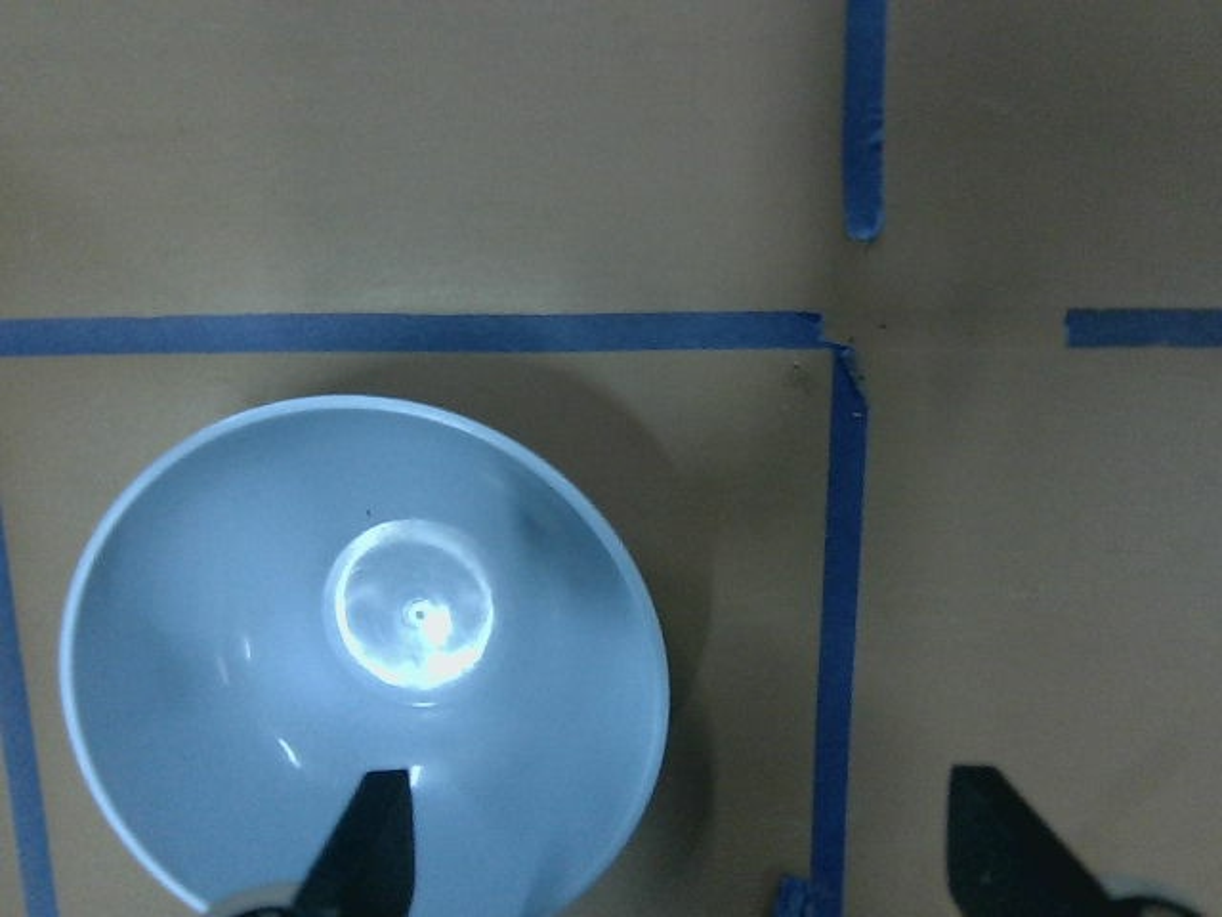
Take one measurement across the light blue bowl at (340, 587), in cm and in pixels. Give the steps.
True size: about 13.7 cm
Opposite edges: (62, 647), (665, 663)
Apparent size = sqrt((665 - 62)^2 + (663 - 647)^2) = 603 px
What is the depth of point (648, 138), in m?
0.220
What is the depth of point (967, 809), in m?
0.138
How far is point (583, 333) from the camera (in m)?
0.229
